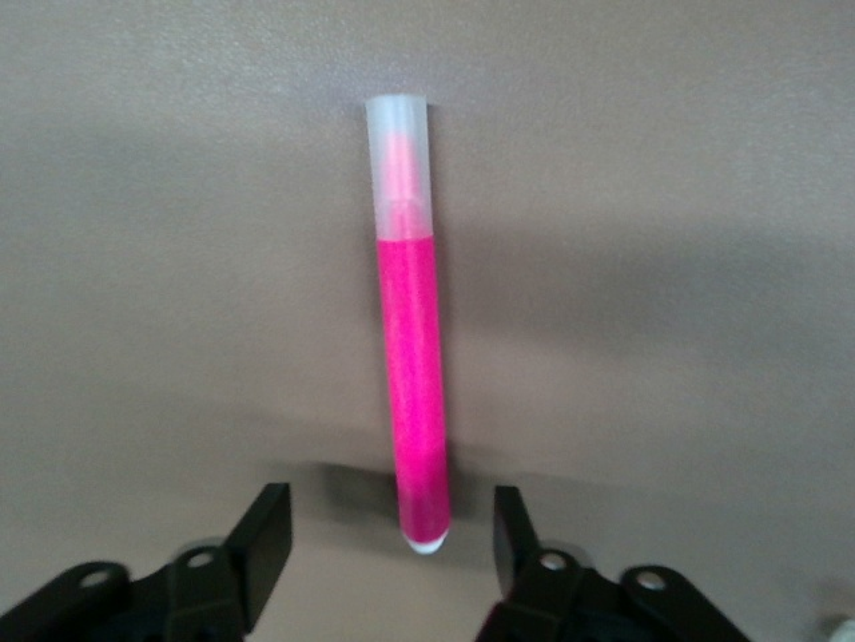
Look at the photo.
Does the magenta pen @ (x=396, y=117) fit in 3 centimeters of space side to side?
Yes
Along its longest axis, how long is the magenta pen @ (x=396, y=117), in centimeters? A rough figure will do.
About 12 centimeters
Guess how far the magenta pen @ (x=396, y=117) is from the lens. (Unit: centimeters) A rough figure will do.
About 12 centimeters
